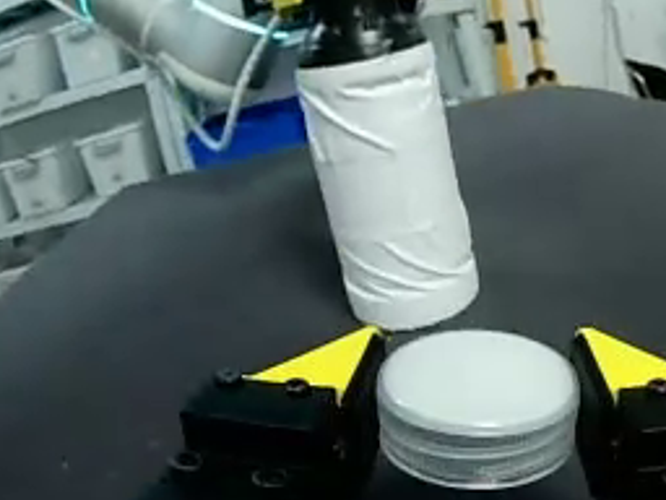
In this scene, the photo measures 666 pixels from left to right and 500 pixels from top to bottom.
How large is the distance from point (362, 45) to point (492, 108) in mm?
533

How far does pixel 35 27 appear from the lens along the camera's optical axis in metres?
2.05

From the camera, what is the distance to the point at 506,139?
52.4cm

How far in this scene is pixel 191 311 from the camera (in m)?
0.33

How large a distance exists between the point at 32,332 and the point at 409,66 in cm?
31.9

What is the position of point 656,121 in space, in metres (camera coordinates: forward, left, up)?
(0.436, -0.300, 0.115)

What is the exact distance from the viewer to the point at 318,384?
4.03 inches

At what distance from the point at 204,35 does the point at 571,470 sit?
1.460ft

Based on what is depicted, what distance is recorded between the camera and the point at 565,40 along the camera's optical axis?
220.0cm

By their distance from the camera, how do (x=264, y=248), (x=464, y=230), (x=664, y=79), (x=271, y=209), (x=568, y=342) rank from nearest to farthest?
(x=568, y=342), (x=464, y=230), (x=264, y=248), (x=271, y=209), (x=664, y=79)

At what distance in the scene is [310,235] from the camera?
404 millimetres

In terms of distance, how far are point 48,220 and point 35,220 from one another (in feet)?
0.20

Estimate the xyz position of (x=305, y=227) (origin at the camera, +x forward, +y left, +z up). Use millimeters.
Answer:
(422, 21, 16)

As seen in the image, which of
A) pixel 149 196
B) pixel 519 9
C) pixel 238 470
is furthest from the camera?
pixel 519 9

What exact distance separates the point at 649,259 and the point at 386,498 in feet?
0.56

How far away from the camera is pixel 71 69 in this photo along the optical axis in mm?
1793

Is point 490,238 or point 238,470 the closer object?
point 238,470

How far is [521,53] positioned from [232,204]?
200.5 centimetres

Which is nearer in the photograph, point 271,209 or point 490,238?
point 490,238

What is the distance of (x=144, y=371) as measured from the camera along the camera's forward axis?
0.27 meters

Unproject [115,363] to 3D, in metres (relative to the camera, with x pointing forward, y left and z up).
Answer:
(0.284, 0.122, -0.065)

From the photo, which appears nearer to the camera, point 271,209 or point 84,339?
point 84,339

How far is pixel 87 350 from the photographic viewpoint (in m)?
0.31
